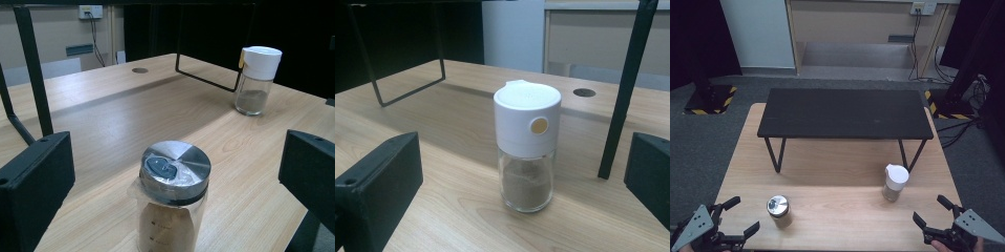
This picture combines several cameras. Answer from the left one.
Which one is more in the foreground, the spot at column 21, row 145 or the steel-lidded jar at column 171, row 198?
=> The steel-lidded jar at column 171, row 198.
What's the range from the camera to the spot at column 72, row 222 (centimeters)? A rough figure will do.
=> Roughly 26 centimeters.
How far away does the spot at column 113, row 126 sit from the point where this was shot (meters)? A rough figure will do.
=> Roughly 0.47 meters.
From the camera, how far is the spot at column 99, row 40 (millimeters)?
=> Roughly 1880 millimeters.
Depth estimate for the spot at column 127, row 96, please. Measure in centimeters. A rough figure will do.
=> Roughly 61 centimeters.
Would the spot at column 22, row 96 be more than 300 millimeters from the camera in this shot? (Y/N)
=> Y.
